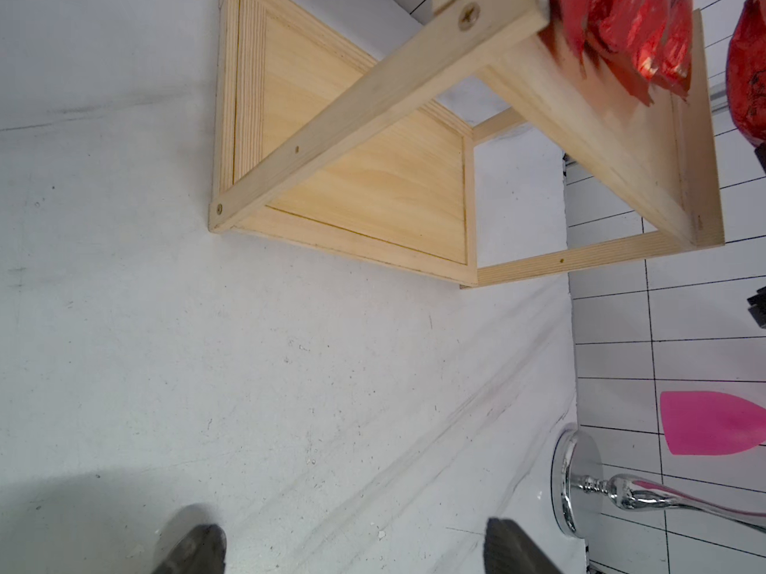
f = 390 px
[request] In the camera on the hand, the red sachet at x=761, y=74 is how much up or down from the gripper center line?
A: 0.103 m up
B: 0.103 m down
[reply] A: 0.103 m up
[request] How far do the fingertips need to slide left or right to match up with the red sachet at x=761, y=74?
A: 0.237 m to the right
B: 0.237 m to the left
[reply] A: 0.237 m to the right
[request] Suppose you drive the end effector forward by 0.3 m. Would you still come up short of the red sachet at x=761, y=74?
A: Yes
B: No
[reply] B: No
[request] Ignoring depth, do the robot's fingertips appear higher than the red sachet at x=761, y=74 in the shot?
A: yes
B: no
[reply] B: no
